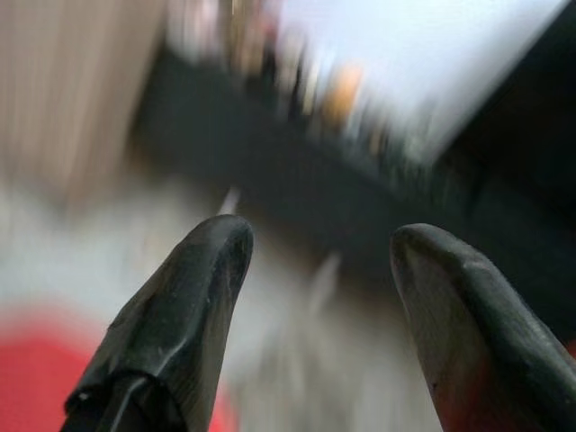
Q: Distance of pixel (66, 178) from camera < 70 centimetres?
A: no
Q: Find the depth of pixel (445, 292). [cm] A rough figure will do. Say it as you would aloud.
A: seven centimetres
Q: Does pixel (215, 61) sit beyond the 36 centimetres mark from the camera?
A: yes
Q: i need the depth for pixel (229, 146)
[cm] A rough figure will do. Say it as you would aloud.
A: ninety-seven centimetres
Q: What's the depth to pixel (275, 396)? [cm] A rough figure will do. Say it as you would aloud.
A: eighty-nine centimetres
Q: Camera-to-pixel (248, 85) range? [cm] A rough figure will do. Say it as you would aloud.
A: eighty-nine centimetres
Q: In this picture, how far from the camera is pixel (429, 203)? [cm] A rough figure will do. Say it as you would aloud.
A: ninety-three centimetres
